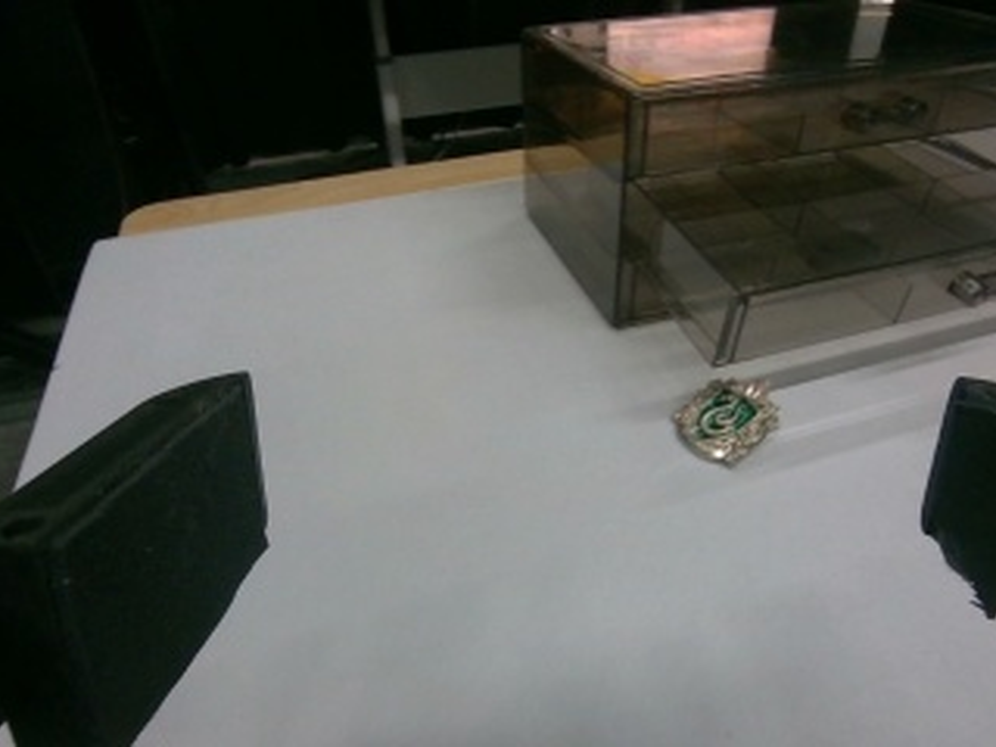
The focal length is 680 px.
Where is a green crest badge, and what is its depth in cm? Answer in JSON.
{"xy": [729, 415], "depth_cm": 25.4}
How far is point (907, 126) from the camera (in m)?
0.294
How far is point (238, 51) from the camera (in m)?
1.779
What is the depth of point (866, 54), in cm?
29.3
